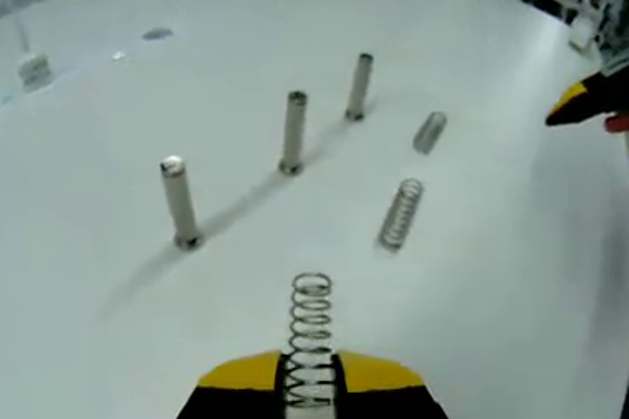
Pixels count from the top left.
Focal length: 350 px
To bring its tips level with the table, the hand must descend 4 cm.
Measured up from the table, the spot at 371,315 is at 0 cm.
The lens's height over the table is 16 cm.
